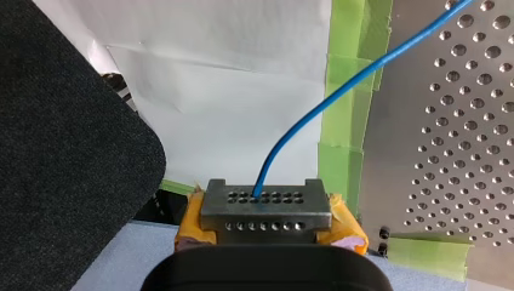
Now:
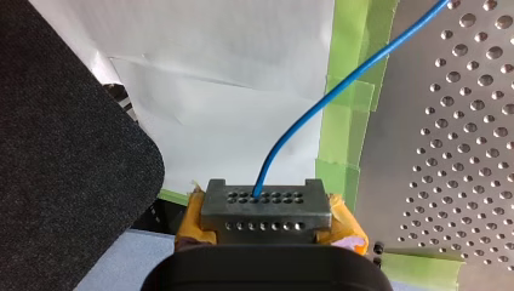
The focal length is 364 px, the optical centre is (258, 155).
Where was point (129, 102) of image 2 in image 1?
[128, 92]
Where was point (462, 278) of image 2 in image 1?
[471, 261]
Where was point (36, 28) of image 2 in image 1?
[31, 18]
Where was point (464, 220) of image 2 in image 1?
[472, 201]
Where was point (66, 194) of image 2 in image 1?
[66, 186]
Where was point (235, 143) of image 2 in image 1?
[236, 130]
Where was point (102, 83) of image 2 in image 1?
[100, 72]
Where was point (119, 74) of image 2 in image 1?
[117, 63]
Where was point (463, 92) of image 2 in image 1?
[469, 66]
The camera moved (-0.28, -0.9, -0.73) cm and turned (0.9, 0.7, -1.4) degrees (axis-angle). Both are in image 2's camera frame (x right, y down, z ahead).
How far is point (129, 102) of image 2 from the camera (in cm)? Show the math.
Same point in image 1: (128, 92)
Lens distortion: small
Without the rotation = (128, 92) rotated by (-0.9, -0.7, 1.4) degrees = (125, 94)
Parallax in y = 94 - 102 = -8 px, too small to triangulate
Estimated depth ≈ 47.5 cm
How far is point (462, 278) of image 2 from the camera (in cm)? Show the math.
Same point in image 1: (471, 261)
Lens distortion: small
Without the rotation = (471, 261) rotated by (-0.9, -0.7, 1.4) degrees = (463, 272)
Parallax in y = 272 - 278 = -6 px, too small to triangulate
Estimated depth ≈ 38.5 cm
